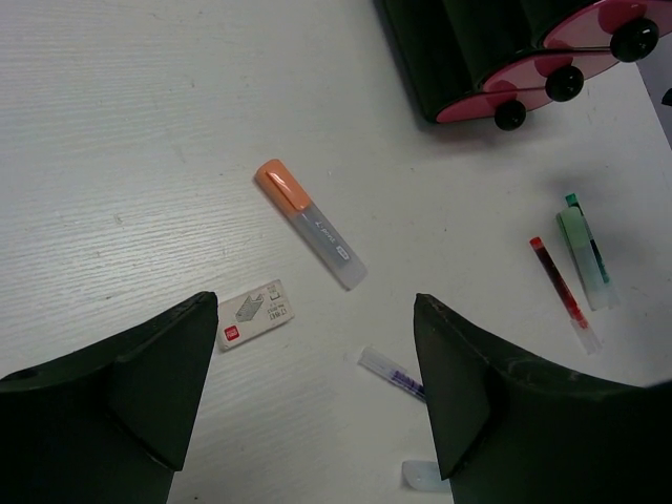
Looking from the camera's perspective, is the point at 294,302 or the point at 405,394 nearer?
the point at 294,302

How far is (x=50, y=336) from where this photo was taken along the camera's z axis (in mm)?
242

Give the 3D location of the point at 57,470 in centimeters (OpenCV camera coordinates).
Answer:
(-4.4, 3.5, 6.7)

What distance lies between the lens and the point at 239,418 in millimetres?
278

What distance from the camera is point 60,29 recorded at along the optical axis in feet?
0.918

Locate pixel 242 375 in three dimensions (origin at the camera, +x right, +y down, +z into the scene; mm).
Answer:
(-59, 83, 285)

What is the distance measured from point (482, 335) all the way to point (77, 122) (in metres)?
0.288

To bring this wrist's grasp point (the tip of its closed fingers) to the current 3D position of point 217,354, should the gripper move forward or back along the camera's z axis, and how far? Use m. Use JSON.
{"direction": "forward", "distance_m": 0.131}

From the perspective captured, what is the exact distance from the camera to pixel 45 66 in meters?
0.271

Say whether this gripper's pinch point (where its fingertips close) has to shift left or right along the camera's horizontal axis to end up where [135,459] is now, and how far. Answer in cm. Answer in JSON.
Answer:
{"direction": "left", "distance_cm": 3.7}

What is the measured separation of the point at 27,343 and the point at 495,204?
41.4 centimetres

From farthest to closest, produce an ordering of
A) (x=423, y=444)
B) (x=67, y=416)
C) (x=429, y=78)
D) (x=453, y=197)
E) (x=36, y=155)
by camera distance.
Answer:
(x=453, y=197) > (x=429, y=78) > (x=423, y=444) > (x=36, y=155) > (x=67, y=416)

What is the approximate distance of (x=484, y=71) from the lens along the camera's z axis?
12.80 inches

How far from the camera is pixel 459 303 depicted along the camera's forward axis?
381mm

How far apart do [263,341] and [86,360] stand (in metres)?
0.215

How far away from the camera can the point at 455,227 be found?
400mm

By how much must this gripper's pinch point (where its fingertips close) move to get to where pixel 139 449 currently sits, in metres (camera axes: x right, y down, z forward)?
(-0.037, 0.026, -0.059)

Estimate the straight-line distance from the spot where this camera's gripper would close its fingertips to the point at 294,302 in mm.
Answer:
165

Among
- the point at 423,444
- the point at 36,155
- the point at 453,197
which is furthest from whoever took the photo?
the point at 453,197

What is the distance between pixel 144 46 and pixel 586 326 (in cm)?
50.2

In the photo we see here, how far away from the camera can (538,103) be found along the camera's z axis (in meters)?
0.445

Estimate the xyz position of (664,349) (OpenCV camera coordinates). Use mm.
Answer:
(419, 116, 509)

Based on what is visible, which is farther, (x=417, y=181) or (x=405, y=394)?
(x=417, y=181)

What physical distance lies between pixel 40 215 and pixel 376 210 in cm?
24.7

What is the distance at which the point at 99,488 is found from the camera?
0.078 m

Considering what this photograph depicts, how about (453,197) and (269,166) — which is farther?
(453,197)

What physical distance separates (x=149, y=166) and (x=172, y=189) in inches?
0.87
